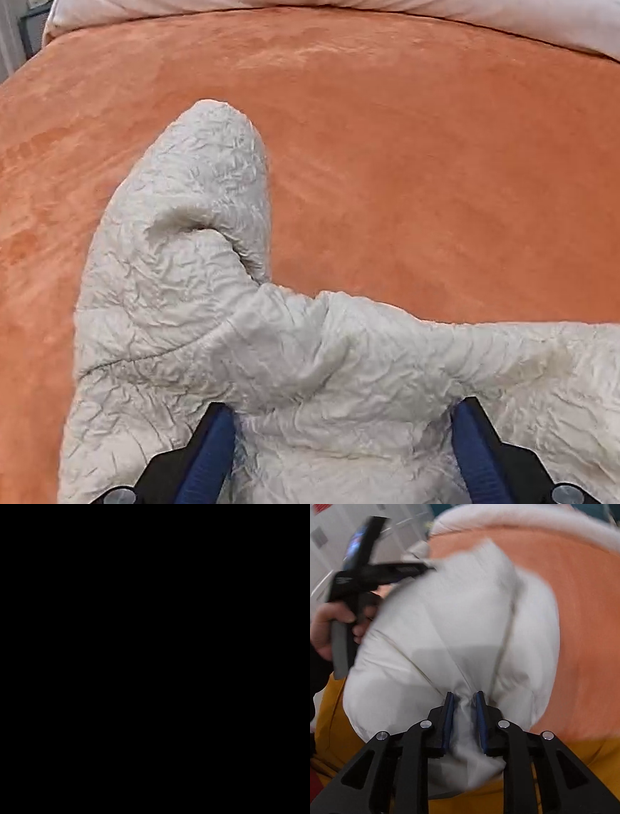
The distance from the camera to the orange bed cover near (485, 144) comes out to 41.9 centimetres.
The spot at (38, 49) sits 145.0 centimetres from the camera.
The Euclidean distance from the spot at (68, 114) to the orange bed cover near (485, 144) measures 49.8 centimetres.
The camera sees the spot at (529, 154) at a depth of 41.0 centimetres.
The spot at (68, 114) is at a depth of 49.1 centimetres.
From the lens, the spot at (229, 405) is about 12.3 centimetres away.
